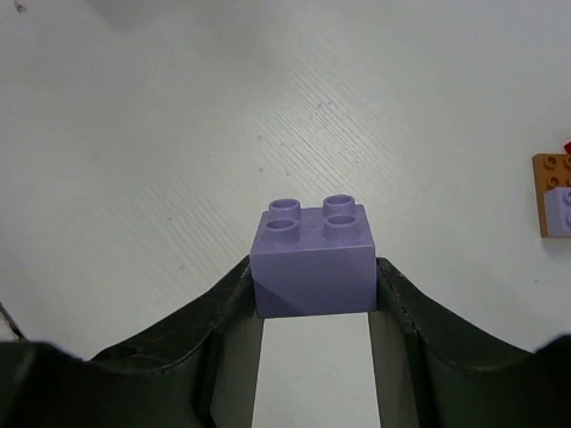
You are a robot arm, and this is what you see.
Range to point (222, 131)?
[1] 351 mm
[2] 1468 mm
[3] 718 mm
1
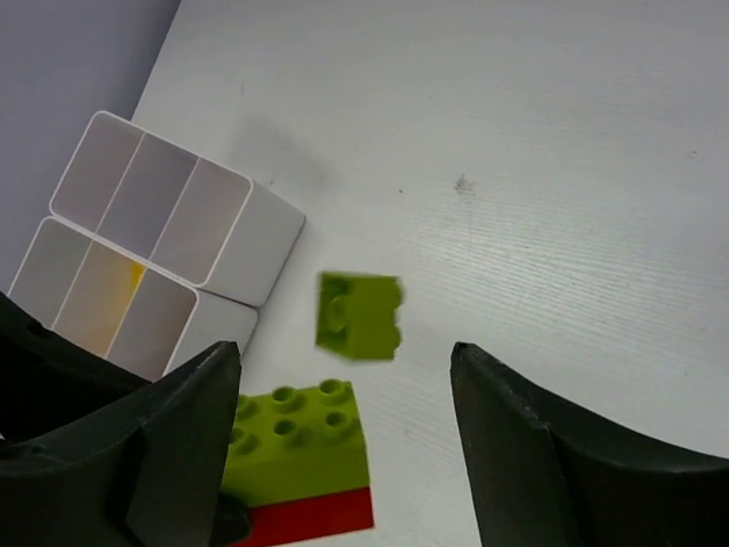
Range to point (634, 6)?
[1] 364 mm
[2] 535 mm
1
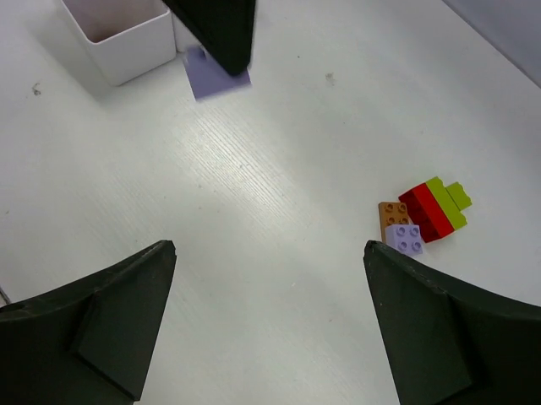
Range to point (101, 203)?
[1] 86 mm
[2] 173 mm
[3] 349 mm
3
